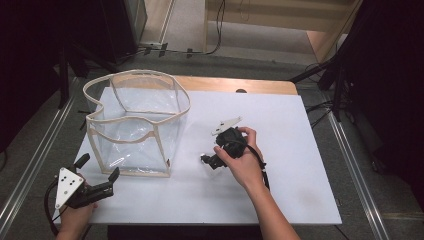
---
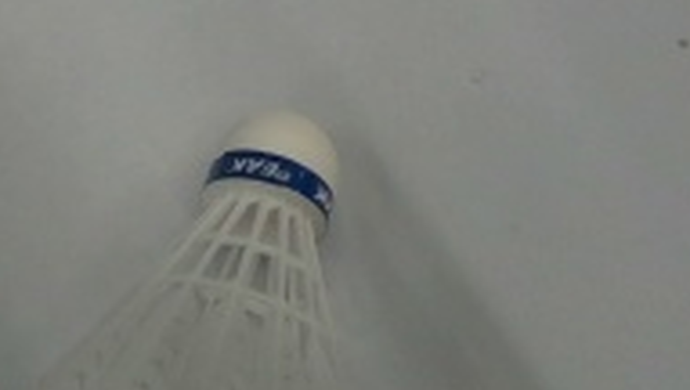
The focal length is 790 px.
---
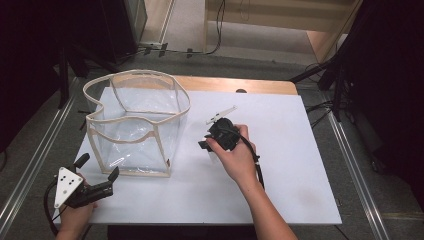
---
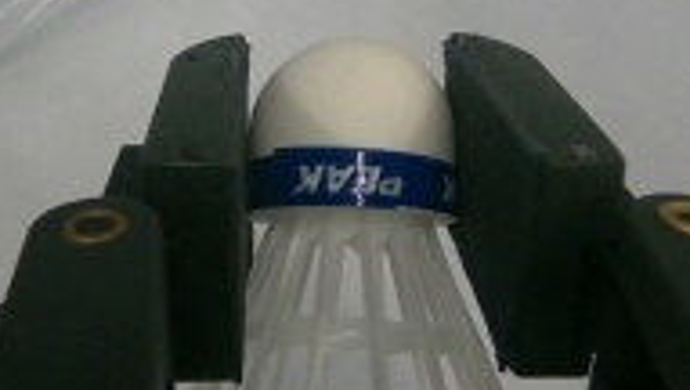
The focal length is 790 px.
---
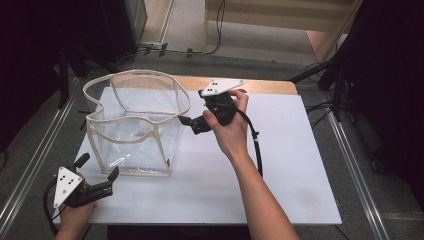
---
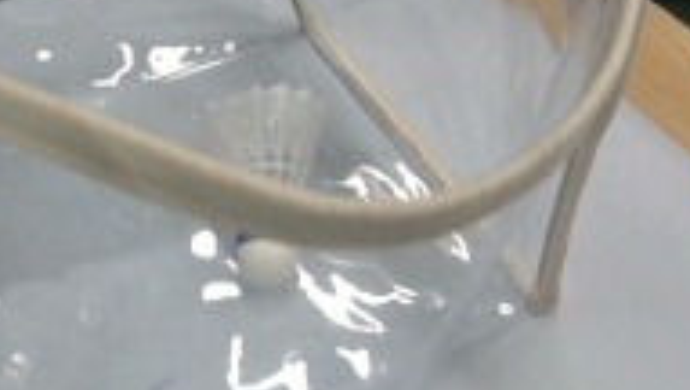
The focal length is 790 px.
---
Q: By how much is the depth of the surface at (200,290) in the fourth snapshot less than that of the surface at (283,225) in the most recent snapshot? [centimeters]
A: 2.8 cm
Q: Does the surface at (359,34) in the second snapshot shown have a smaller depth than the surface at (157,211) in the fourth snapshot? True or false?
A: false
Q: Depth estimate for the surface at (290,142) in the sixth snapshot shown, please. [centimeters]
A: 37.6 cm
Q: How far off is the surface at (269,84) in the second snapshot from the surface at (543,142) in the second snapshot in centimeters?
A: 6.3 cm
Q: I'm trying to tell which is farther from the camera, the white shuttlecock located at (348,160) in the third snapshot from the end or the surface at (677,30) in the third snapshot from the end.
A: the surface at (677,30) in the third snapshot from the end
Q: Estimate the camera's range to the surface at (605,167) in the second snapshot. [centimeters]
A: 17.8 cm
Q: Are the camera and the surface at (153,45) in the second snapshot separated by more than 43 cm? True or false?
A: false
